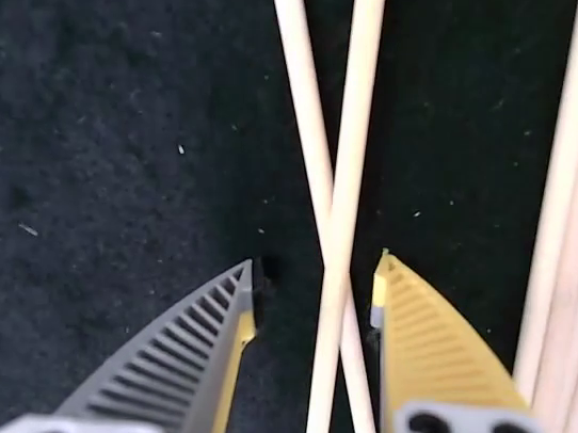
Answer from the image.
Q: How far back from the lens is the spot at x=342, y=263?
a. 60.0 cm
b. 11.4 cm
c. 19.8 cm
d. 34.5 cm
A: b
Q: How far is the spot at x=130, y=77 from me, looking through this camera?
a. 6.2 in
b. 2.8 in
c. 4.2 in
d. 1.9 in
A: c
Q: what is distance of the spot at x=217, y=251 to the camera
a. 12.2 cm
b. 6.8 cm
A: a
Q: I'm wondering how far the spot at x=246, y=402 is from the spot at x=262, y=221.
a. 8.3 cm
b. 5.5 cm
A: b
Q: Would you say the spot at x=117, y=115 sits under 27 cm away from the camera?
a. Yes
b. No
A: a
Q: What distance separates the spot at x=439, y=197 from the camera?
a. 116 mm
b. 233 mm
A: a
